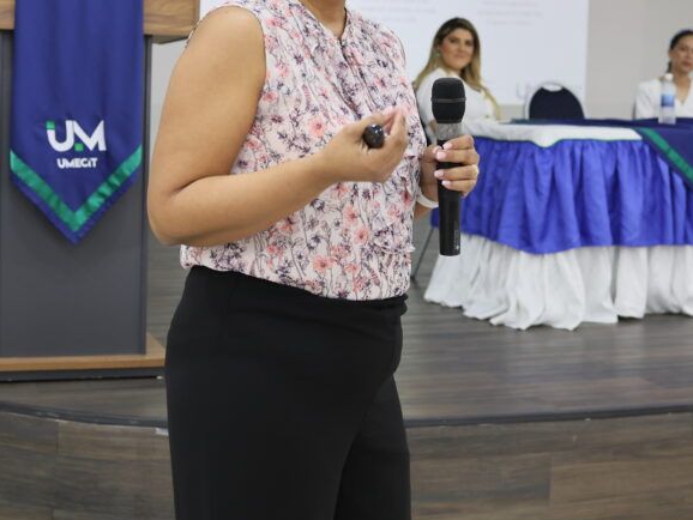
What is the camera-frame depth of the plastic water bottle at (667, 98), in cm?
477.3
